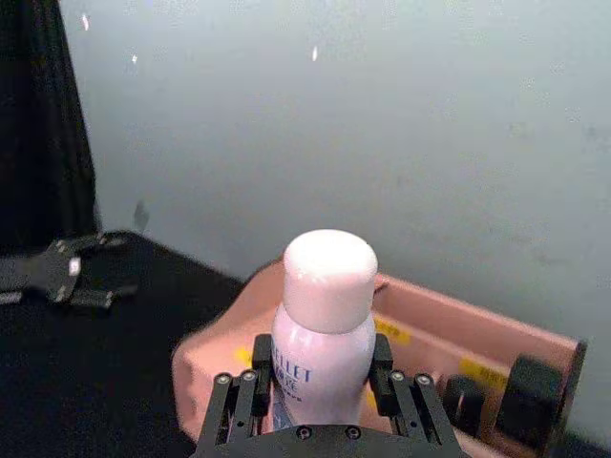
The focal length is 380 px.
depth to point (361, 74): 17.0 inches
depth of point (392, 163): 17.2 inches
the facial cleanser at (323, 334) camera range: 5.1 inches
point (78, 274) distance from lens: 15.0 inches
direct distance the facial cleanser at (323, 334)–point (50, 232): 39.7 inches
